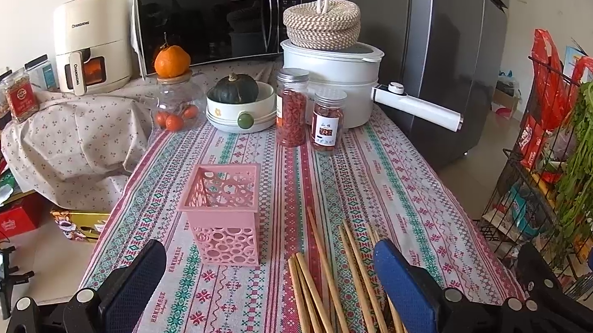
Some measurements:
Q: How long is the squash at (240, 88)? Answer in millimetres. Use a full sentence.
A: Taking its longest dimension, the squash at (240, 88) measures about 104 mm.
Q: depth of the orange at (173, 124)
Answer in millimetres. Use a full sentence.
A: The orange at (173, 124) appears at a camera distance of 557 mm.
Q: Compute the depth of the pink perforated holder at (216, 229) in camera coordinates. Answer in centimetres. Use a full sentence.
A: The distance from the camera to the pink perforated holder at (216, 229) is 25.5 cm.
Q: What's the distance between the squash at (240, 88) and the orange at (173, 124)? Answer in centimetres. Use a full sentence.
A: The vector from the squash at (240, 88) to the orange at (173, 124) has a length of 17.9 cm.
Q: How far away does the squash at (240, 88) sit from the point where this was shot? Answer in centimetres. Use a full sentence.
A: In this image, the depth of the squash at (240, 88) is roughly 52.0 cm.
